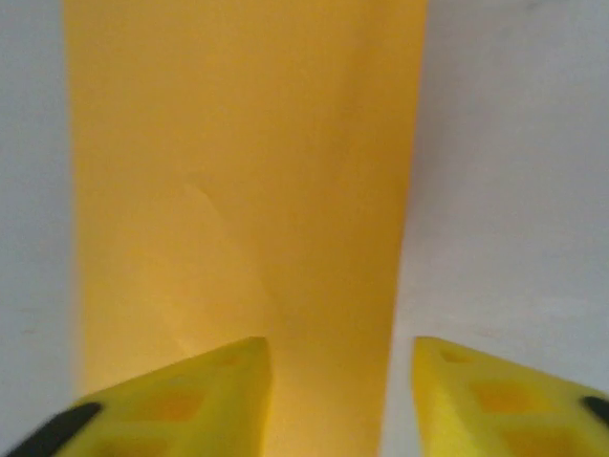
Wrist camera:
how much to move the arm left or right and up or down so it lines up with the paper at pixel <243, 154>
In its own frame, the gripper should go toward the paper at pixel <243, 154> by 3 cm left and 3 cm up.
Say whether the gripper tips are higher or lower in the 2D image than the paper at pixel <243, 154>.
In the 2D image, the gripper tips appear lower than the paper at pixel <243, 154>.
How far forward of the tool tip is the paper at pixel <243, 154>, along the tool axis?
To be level with the paper at pixel <243, 154>, the gripper must still advance 4 cm.
